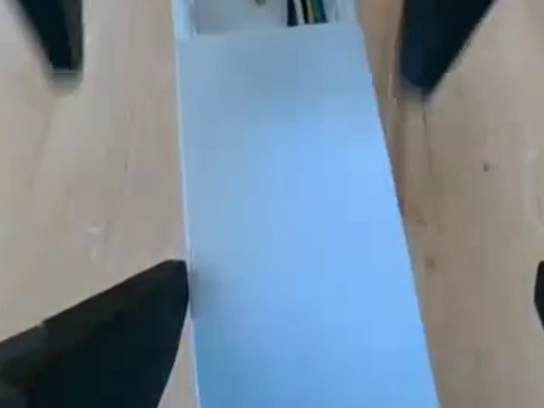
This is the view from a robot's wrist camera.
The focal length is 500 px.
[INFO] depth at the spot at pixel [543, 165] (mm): 173
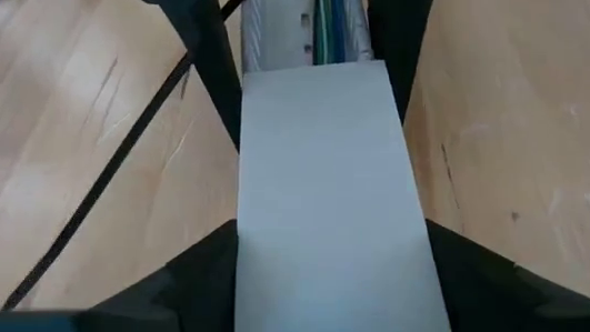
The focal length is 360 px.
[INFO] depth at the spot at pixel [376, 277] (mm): 82
